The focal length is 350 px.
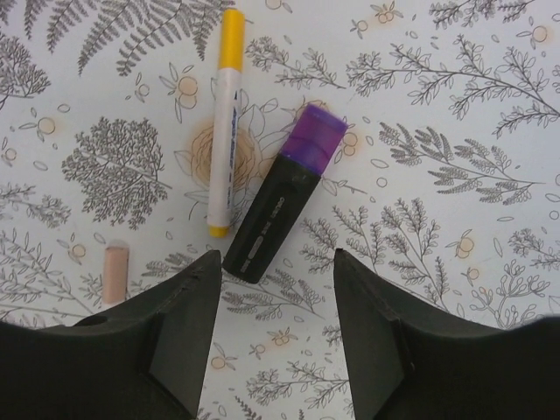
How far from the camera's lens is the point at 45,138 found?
0.621ft

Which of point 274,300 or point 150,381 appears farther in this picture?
point 274,300

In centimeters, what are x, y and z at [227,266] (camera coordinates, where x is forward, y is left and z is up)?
(19.7, 3.0, -3.0)

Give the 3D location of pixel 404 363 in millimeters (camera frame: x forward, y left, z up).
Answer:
(65, -23, -28)

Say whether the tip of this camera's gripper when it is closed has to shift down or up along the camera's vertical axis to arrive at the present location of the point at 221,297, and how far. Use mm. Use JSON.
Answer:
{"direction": "down", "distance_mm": 32}

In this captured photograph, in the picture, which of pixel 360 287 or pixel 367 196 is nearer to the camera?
pixel 360 287

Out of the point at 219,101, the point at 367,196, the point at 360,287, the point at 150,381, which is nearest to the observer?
the point at 150,381

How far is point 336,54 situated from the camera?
0.20 m

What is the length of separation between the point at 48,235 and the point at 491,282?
27.4cm

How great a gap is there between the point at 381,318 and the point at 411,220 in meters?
0.15

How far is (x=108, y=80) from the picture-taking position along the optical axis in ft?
0.62

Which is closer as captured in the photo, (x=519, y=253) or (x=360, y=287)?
(x=360, y=287)

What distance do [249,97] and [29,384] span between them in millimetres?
177

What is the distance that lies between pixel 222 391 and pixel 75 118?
185 millimetres

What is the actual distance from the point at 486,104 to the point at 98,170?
9.14 inches

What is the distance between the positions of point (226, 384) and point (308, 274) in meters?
0.09

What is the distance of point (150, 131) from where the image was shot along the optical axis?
0.19 metres

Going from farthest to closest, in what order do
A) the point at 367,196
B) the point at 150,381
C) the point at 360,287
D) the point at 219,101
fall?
1. the point at 367,196
2. the point at 219,101
3. the point at 360,287
4. the point at 150,381

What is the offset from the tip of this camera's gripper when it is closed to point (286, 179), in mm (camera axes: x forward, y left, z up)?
(38, -5, 38)

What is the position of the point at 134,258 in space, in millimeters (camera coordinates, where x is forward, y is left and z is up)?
(202, 86, -26)

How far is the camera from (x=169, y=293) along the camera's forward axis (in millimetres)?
95

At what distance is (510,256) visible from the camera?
220 millimetres

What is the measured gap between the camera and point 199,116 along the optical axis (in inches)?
7.65

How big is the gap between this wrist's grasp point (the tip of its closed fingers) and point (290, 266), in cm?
6.2

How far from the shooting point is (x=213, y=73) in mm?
192

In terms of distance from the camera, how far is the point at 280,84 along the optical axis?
19.5 cm

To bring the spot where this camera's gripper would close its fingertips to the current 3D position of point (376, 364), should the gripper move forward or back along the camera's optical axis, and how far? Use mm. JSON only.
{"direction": "back", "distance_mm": 66}
